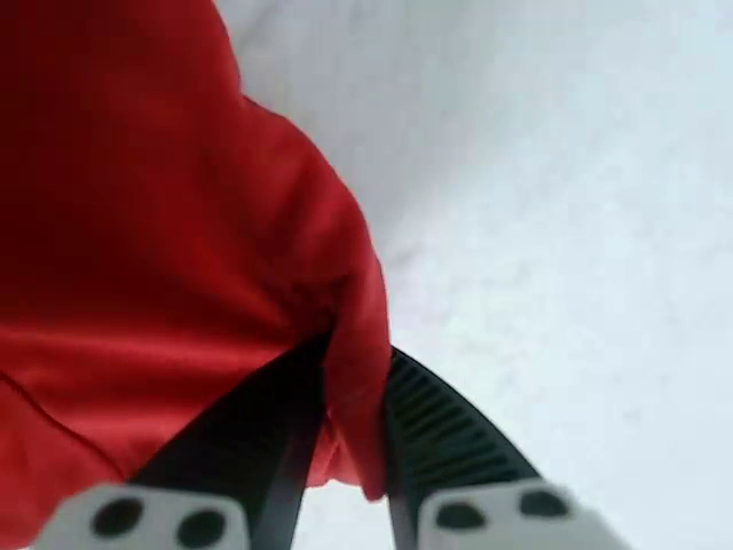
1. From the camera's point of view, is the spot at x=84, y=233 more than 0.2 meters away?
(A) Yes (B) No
(B)
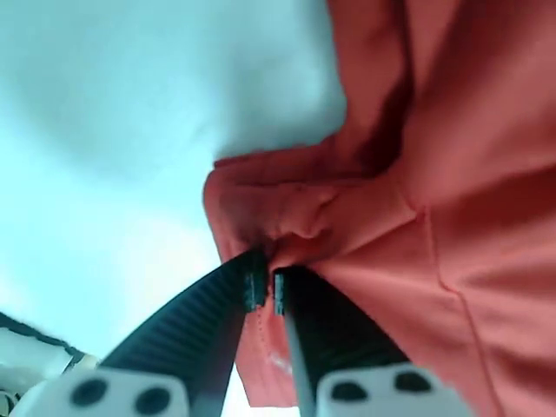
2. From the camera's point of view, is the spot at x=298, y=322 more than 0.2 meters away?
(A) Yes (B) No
(B)
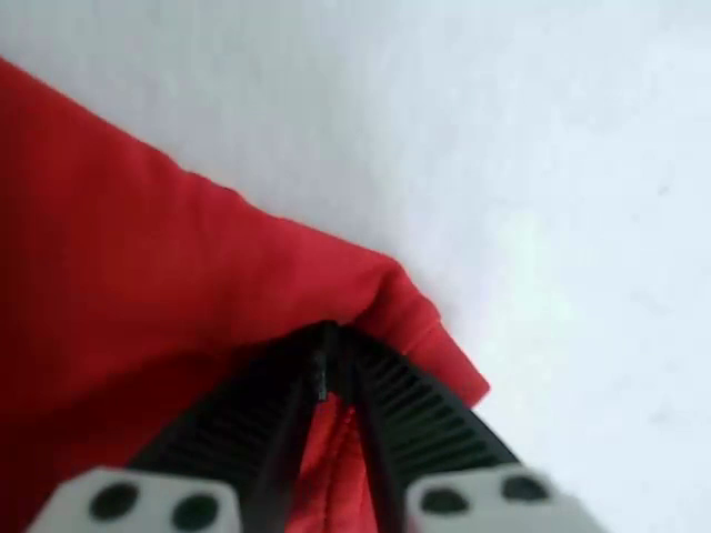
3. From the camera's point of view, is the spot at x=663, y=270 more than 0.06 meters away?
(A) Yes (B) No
(A)
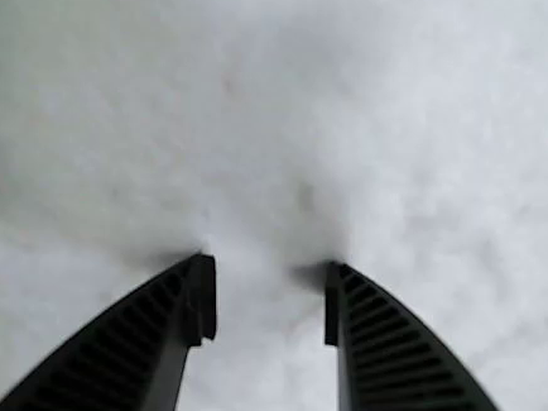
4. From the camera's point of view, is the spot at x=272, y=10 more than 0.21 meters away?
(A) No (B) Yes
(A)
